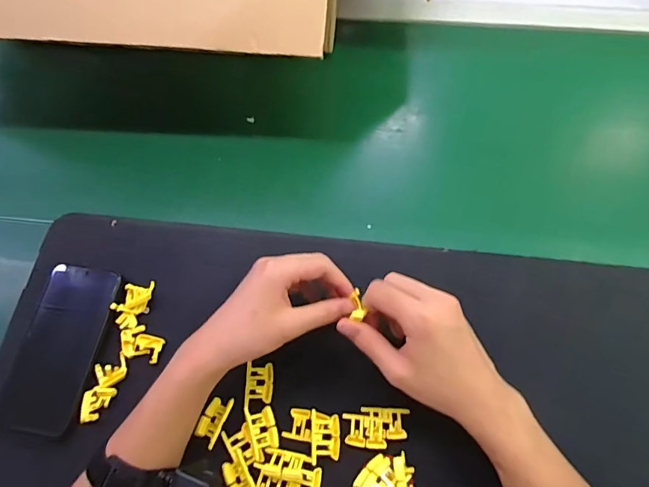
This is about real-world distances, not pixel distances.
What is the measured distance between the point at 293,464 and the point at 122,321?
217 millimetres

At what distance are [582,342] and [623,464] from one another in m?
0.16

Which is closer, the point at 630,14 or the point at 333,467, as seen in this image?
the point at 333,467

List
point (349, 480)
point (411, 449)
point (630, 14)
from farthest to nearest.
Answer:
point (630, 14)
point (411, 449)
point (349, 480)

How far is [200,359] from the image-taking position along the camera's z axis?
0.35m

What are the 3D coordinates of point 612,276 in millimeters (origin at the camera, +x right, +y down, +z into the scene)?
(394, 45, 611)

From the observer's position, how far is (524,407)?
1.172ft

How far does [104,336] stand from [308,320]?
214 millimetres

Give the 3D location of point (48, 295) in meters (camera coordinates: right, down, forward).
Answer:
(-0.288, 0.054, 0.444)

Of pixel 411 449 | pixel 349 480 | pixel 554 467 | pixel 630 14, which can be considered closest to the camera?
pixel 554 467

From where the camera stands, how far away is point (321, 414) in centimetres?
39.8

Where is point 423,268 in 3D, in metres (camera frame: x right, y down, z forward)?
(0.106, 0.027, 0.473)

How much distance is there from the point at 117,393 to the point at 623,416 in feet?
2.04

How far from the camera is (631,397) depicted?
58.2cm

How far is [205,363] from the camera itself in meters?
0.35

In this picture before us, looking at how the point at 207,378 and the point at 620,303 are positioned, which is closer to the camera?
the point at 207,378

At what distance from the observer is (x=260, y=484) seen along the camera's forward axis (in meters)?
0.38

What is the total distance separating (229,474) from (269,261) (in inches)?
7.58

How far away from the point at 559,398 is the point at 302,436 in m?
0.44

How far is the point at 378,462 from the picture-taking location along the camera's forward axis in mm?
381

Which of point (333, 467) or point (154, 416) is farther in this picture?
point (333, 467)

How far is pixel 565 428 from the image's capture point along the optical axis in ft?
2.08

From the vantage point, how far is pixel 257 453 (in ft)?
1.25
